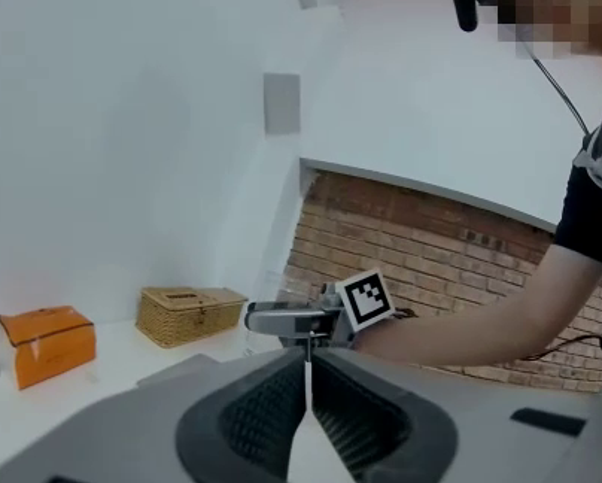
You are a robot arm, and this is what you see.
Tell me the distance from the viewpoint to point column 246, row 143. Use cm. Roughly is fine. 75 cm.
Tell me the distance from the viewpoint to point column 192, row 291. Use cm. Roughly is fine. 61 cm.
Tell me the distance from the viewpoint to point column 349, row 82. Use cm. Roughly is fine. 82 cm.
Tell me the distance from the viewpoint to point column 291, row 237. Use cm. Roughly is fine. 95 cm.
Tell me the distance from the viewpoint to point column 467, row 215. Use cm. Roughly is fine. 78 cm.
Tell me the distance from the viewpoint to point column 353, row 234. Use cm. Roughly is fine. 90 cm.
